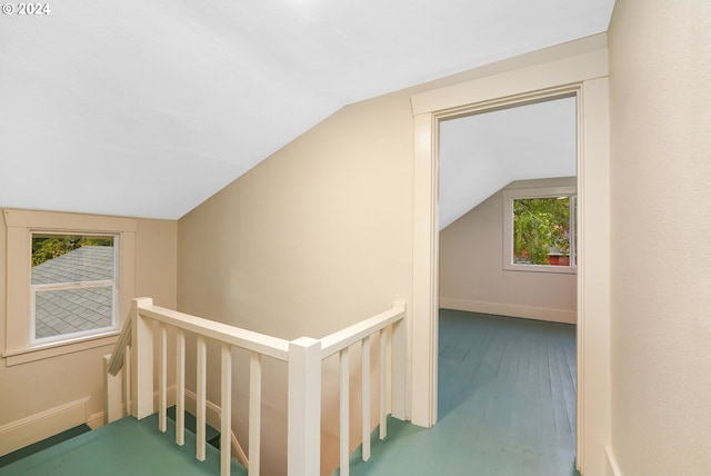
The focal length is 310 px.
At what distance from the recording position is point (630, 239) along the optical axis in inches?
41.1

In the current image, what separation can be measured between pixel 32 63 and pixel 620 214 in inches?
99.7

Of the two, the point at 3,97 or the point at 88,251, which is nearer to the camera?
the point at 3,97

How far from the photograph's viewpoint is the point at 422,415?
1723 mm

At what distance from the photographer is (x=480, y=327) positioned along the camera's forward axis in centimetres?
388

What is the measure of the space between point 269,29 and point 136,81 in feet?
2.52

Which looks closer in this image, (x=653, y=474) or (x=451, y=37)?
(x=653, y=474)

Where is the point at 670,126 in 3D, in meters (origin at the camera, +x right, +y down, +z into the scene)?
(0.76, -0.27, 0.75)

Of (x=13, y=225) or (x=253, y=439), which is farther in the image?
(x=13, y=225)

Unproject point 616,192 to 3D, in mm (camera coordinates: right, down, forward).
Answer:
(1035, -179, 1224)

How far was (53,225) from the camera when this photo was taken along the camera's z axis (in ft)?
8.72

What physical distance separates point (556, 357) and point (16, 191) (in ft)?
15.0

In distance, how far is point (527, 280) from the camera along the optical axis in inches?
173

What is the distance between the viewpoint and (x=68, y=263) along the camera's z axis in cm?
291

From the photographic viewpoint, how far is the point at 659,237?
31.9 inches

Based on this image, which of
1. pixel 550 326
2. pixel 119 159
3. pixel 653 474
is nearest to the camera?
pixel 653 474

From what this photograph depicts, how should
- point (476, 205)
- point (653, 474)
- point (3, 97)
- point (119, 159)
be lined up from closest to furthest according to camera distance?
point (653, 474) < point (3, 97) < point (119, 159) < point (476, 205)

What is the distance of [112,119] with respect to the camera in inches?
69.9

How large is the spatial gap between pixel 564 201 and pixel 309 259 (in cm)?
401

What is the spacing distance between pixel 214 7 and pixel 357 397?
7.36ft

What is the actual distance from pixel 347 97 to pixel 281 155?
2.48 ft

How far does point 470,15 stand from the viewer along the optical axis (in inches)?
52.0

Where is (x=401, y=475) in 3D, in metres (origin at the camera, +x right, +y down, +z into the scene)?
(0.21, 1.06, 1.37)
